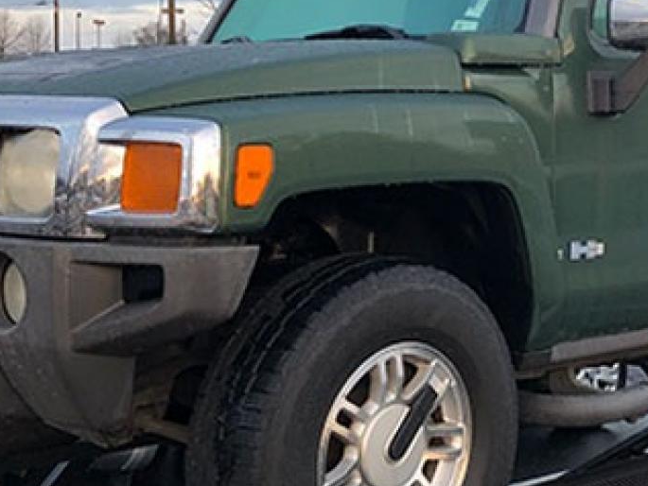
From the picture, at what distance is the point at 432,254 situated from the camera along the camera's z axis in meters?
3.54

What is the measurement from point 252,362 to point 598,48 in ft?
4.52

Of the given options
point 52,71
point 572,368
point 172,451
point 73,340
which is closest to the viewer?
point 73,340

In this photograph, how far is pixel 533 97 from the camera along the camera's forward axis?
10.9ft

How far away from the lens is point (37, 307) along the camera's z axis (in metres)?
2.67

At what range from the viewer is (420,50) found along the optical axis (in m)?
3.17

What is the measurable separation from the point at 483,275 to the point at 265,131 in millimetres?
956

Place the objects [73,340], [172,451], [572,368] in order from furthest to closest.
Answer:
1. [172,451]
2. [572,368]
3. [73,340]

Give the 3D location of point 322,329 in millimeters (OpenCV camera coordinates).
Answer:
(-3, 186, 2782)

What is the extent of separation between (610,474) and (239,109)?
2.03m

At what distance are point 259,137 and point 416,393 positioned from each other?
2.38ft

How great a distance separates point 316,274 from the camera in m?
2.97

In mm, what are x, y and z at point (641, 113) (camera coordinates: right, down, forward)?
(891, -362, 3542)

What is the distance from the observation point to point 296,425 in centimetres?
274

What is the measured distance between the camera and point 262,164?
8.94 ft

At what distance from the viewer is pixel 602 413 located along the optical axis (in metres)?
3.55

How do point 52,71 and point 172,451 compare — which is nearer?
point 52,71

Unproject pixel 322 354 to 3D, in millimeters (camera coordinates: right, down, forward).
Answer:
(-3, 238, 2769)

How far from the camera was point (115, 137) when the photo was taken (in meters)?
2.67

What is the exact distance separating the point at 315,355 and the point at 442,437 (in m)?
0.49

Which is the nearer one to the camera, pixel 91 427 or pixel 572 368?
pixel 91 427

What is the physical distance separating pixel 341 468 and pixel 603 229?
3.51ft

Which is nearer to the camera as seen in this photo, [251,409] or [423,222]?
[251,409]
